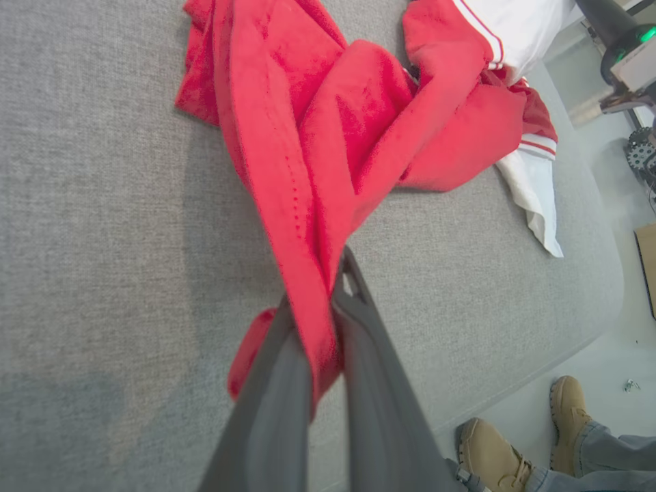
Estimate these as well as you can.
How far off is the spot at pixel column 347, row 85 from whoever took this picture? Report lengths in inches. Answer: 5.7
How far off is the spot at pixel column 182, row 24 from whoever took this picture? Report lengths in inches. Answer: 5.6
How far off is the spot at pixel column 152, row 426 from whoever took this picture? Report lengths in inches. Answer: 4.5
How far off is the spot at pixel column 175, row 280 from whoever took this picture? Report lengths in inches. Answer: 4.8
